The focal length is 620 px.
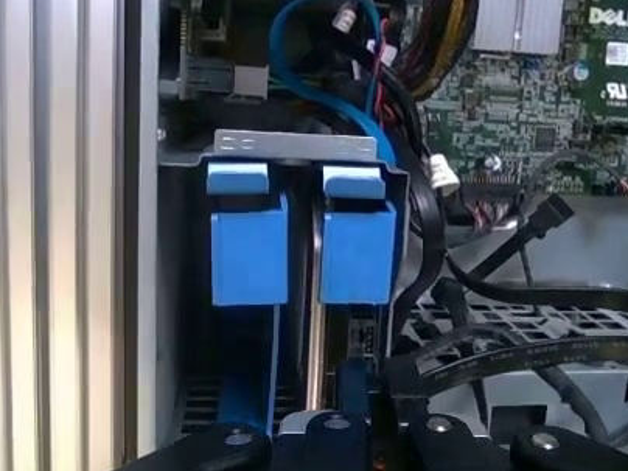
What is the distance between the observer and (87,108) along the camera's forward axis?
30.5cm

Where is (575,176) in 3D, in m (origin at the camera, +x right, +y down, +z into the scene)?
(0.137, -0.031, 0.317)

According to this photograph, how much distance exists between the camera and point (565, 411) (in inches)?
10.07

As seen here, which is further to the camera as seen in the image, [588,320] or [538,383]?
[588,320]

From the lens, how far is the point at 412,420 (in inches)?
4.89

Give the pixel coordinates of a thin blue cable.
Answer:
(279, 45)

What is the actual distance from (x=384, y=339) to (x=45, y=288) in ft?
0.69

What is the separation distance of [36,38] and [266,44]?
0.447 feet

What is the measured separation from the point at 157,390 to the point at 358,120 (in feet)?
0.36

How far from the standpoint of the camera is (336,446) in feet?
0.35

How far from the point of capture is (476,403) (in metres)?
0.25

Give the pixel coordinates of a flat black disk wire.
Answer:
(579,352)

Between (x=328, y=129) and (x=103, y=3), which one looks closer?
(x=328, y=129)

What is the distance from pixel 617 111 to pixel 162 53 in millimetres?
254

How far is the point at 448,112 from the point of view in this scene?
0.991 feet

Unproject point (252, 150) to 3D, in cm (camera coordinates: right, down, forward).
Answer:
(-1.6, -2.3, 16.4)

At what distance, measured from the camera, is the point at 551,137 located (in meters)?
0.31

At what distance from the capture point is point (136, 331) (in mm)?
159

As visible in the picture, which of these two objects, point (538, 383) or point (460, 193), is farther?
point (460, 193)
